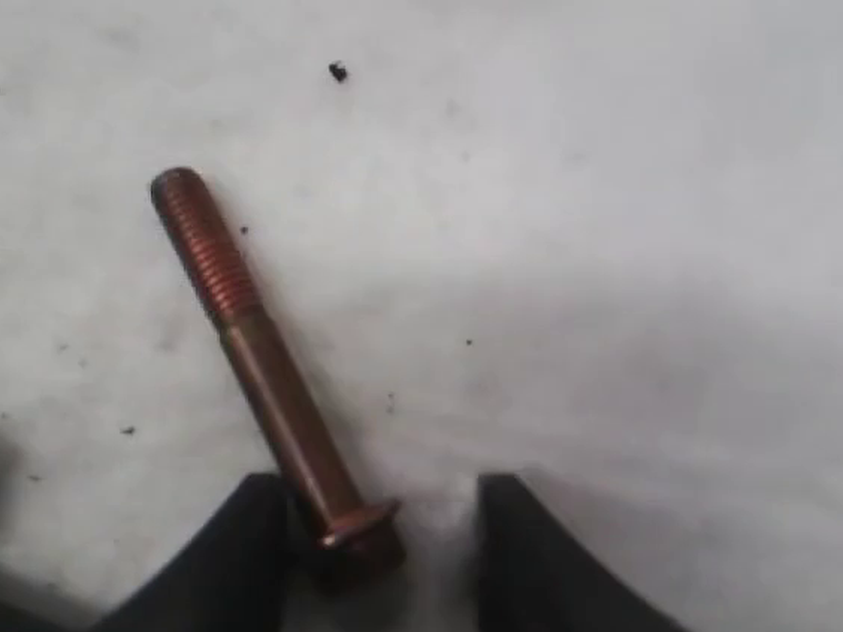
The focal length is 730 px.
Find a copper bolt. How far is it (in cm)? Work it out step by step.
Pixel: (268, 368)
Edges: (200, 175), (368, 578)
Size in the image = √((368 - 200)² + (578 - 175)²) = 437 px
Actual size ≈ 7.1 cm
Distance from the camera = focal length · actual size / size in the image = 730 · 7.1 / 437 = 11.9 cm
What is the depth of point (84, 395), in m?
0.125
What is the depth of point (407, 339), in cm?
12.8
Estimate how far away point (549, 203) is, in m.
0.132
